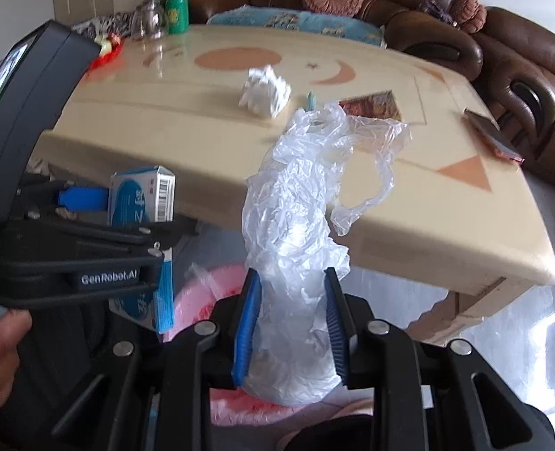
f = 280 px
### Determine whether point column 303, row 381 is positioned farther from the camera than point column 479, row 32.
No.

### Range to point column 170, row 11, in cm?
Around 68.7 cm.

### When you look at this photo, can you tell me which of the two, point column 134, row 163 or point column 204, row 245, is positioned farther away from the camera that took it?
The farther one is point column 204, row 245.

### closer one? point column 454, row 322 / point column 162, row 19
Point column 454, row 322 is the nearer one.

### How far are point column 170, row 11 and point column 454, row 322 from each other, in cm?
Roughly 118.7 cm.

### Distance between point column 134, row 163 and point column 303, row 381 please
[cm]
Looks like 34.0 cm.

